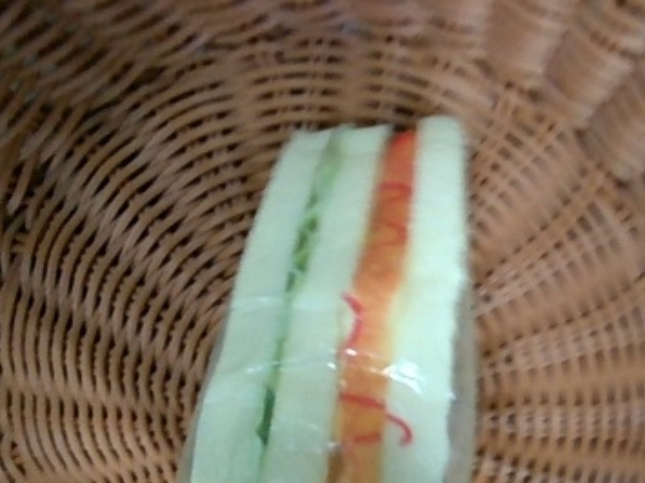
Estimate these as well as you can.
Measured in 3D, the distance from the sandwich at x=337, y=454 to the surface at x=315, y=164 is 3.0 inches.
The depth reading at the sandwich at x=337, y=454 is 5.1 inches.
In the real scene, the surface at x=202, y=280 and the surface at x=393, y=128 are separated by 2.9 inches, point to point.
